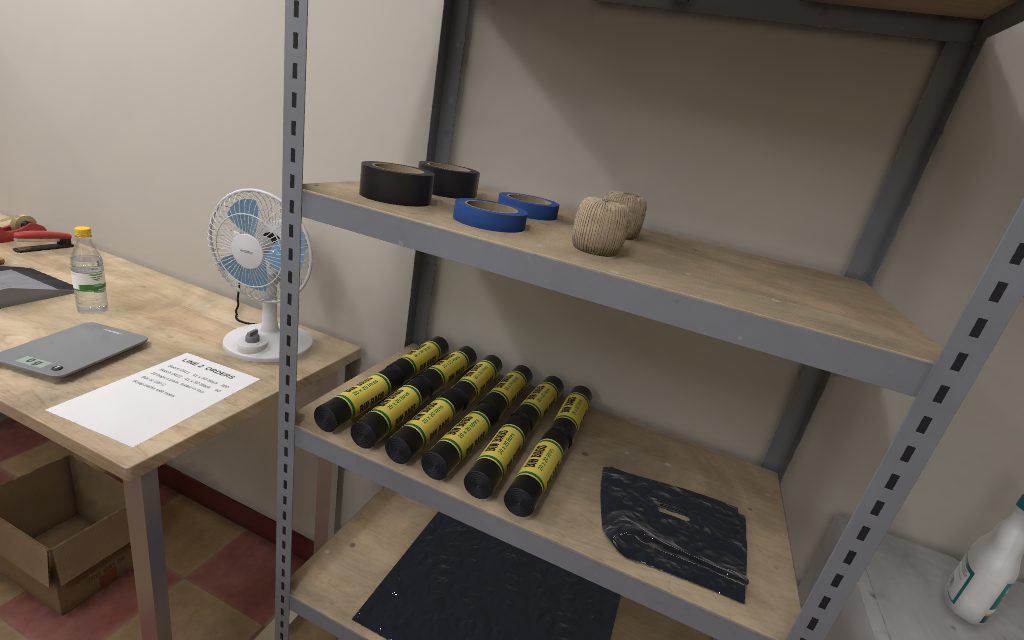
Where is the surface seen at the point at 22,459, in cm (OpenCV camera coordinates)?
(-186.9, 53.3, 194.6)

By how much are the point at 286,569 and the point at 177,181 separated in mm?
1143

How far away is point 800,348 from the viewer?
572 mm

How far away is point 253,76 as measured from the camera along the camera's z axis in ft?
4.236

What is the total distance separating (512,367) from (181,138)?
44.99 inches

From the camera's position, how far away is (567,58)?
1.005 meters

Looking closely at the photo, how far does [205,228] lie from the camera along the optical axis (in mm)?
1503

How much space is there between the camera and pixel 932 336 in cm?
91.0

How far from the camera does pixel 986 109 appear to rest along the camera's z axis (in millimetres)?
800

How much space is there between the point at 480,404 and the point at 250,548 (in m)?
1.291

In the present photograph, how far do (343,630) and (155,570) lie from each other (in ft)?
1.255

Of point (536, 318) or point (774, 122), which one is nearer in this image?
point (774, 122)

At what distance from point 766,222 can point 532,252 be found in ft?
1.797

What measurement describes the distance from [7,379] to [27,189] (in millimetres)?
1181

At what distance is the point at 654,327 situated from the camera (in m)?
1.090

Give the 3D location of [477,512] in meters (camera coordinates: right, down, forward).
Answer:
(-0.055, 0.308, 0.816)

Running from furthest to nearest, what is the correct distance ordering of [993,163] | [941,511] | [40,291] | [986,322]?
1. [40,291]
2. [941,511]
3. [993,163]
4. [986,322]

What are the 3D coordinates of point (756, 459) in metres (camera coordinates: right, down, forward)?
(0.522, 0.298, 1.088)

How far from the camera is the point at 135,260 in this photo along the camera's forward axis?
5.449ft

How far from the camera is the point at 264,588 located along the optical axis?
1639mm

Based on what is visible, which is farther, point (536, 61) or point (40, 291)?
point (40, 291)

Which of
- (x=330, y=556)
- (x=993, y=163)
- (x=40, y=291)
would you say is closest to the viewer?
(x=993, y=163)

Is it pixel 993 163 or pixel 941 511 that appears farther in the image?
pixel 941 511
